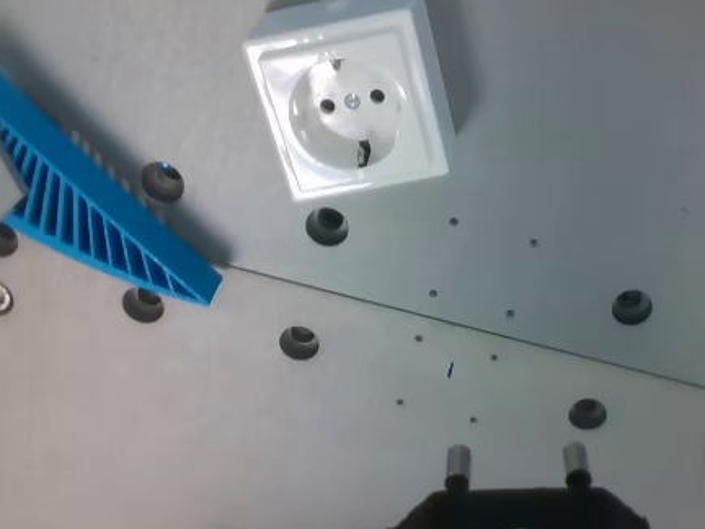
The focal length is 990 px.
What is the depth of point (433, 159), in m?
0.364
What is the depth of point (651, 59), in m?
0.396
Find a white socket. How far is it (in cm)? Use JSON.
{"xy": [348, 95], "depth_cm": 36.9}
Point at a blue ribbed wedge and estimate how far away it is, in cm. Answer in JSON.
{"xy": [95, 200], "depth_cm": 39.0}
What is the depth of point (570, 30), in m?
0.390
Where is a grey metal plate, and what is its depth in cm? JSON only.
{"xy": [692, 134], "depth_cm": 41.0}
